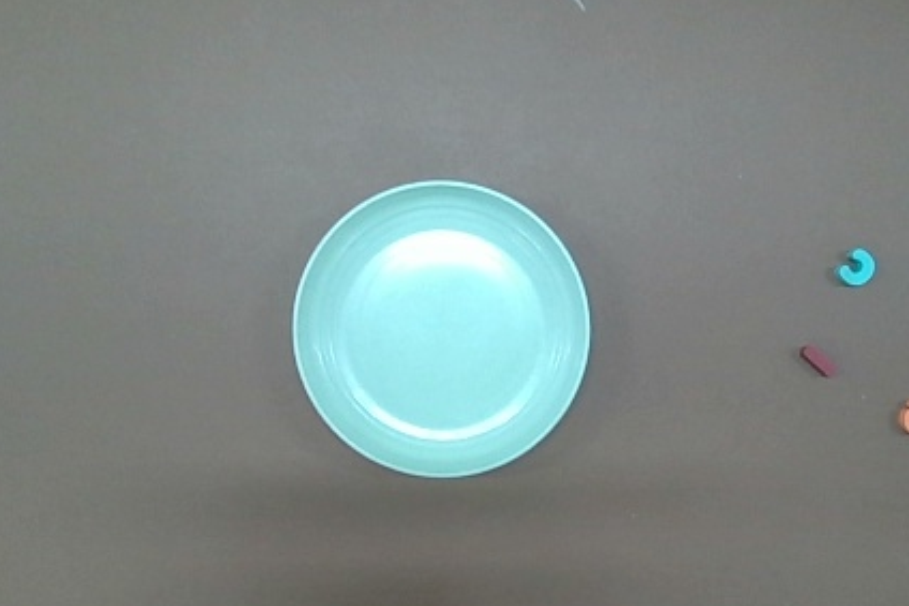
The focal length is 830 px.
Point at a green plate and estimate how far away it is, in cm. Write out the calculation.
Location: (442, 328)
Endpoints: (292, 330), (590, 330)
Size in the image = 590 − 292 = 298 px
Real size ≈ 19.9 cm
Depth = focal length × real size / size in the image = 830 × 19.9 / 298 = 55.4 cm
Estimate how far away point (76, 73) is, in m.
0.55
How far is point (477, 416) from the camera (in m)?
0.58
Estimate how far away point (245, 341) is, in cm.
57.4
